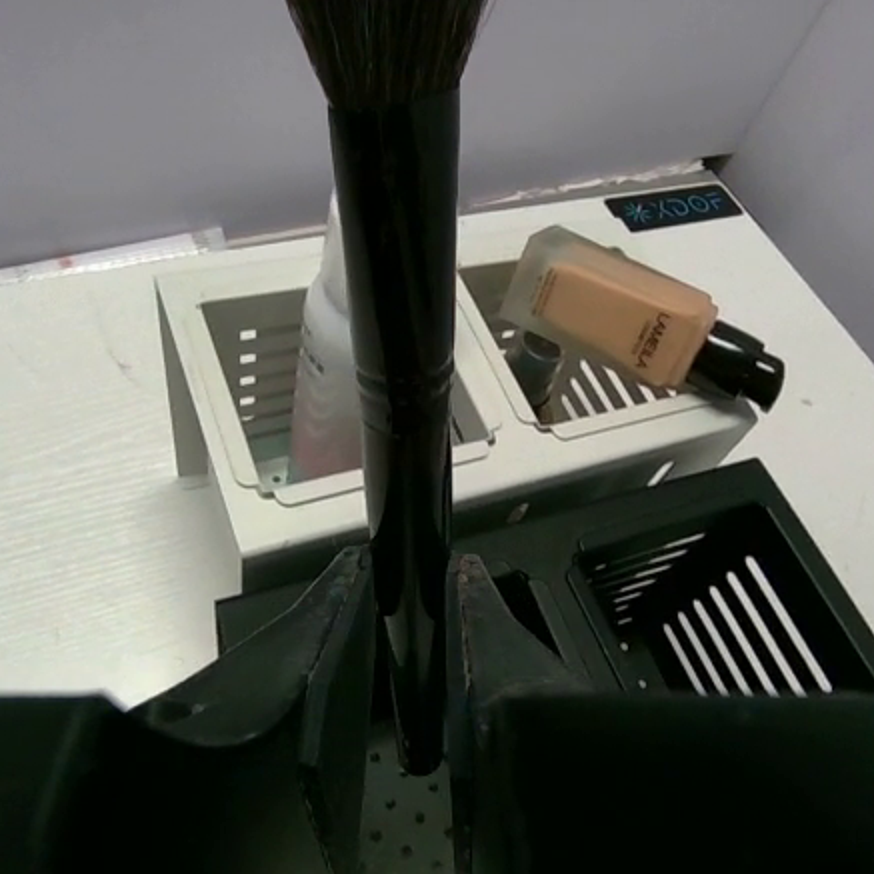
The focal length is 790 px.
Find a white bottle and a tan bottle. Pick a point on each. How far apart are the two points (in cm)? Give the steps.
White bottle: pixel (325, 405), depth ≈ 26.5 cm
Tan bottle: pixel (609, 309), depth ≈ 26.8 cm
Offset in the image plane ≈ 10.2 cm
Depth offset = 26.8 − 26.5 = 0.3 cm
Straight-line distance = √(offset in the image plane² + depth offset²) = √(10.2² + 0.3²) = 10.2 cm
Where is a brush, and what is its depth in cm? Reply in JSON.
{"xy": [387, 53], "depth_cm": 7.6}
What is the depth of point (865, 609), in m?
0.411
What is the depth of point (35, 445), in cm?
35.6
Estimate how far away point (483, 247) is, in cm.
29.4
